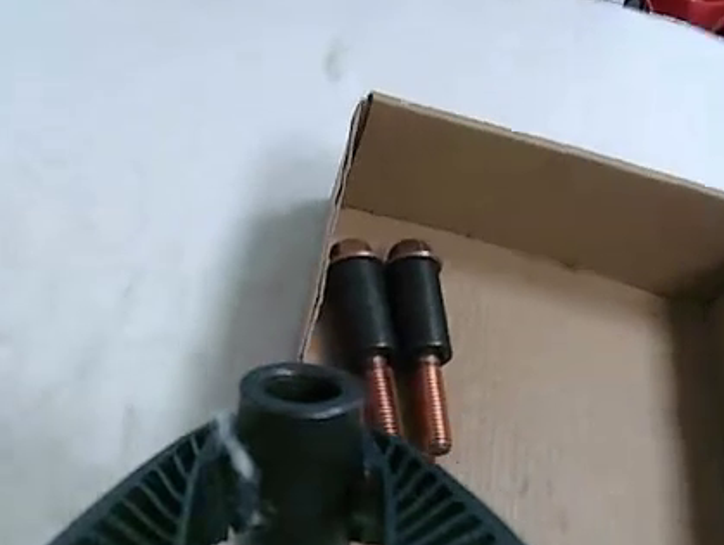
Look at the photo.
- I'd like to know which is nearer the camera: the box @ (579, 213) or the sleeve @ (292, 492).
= sleeve
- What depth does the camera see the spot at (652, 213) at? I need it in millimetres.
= 294
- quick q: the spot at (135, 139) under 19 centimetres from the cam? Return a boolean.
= false
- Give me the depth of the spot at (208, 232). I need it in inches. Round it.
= 11
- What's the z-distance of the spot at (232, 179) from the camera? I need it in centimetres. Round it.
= 31
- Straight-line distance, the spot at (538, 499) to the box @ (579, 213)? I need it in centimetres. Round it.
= 11
